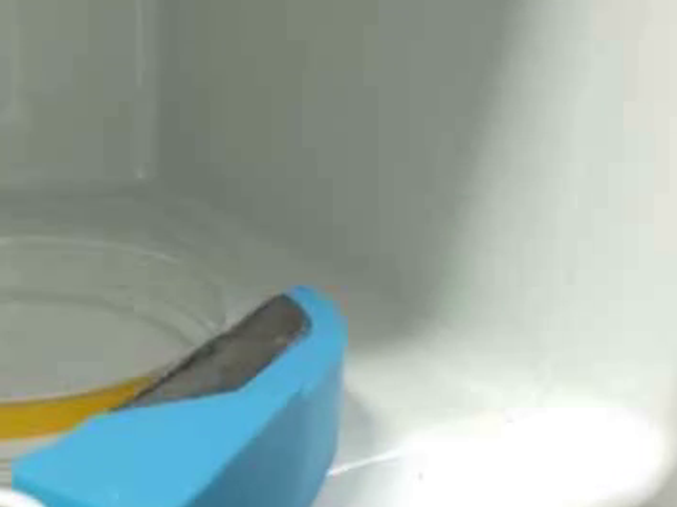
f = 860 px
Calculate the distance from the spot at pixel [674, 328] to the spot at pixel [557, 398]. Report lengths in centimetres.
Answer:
Approximately 3.3 cm.
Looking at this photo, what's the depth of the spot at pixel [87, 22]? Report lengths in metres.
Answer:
Approximately 0.348 m.
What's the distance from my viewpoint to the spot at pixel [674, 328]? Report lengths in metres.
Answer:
Approximately 0.180 m.
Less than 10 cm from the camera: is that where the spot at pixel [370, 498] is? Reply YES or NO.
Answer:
NO.
